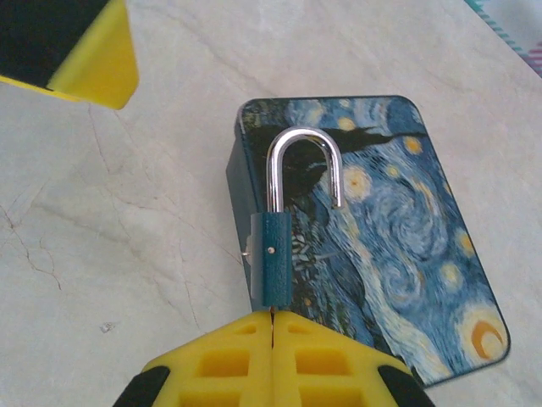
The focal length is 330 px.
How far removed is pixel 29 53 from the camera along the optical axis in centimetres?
8.7

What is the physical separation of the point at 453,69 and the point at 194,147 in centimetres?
31.5

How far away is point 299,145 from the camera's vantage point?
195 millimetres

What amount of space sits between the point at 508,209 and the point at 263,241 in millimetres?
329

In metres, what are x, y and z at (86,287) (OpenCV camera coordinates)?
(-0.114, 0.052, 0.208)

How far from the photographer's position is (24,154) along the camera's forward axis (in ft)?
0.746

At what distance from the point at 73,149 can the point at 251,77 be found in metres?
0.159

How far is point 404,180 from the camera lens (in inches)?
8.08

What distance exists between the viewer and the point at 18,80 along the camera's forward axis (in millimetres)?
88

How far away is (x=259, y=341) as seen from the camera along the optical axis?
0.242 ft

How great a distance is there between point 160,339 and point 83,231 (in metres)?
0.087

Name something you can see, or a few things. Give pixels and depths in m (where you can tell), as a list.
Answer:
- box lid (406, 255): 0.187 m
- key (246, 251)
- blue padlock (273, 259): 0.093 m

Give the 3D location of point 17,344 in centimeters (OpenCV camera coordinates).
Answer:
(-14.4, 8.0, 19.0)

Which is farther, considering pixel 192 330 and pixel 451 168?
pixel 451 168

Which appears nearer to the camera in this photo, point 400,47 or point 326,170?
point 326,170

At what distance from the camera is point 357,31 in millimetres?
358

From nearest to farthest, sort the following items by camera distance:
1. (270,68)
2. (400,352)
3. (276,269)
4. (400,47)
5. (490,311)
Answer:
(276,269), (400,352), (490,311), (270,68), (400,47)

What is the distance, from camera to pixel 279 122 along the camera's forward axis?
198 millimetres
